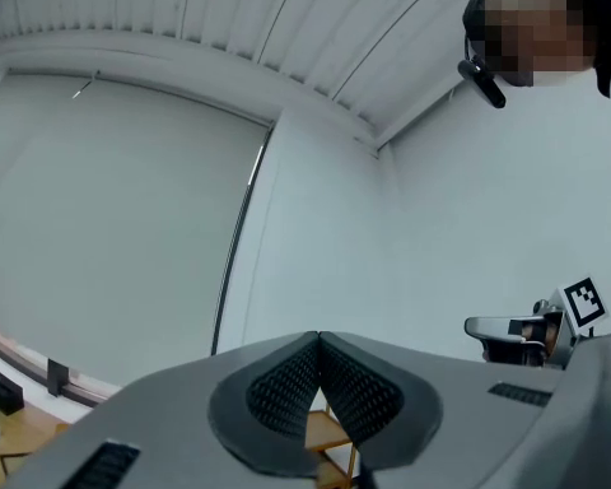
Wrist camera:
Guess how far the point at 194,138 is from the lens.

around 110.2cm

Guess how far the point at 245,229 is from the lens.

around 93.5cm

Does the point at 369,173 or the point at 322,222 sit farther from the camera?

the point at 369,173

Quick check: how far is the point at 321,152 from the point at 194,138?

around 90.4cm

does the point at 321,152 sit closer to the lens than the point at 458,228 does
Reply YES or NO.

NO

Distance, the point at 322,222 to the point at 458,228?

around 83.2cm

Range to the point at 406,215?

around 132.4cm

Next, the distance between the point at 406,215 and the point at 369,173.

around 49.5cm

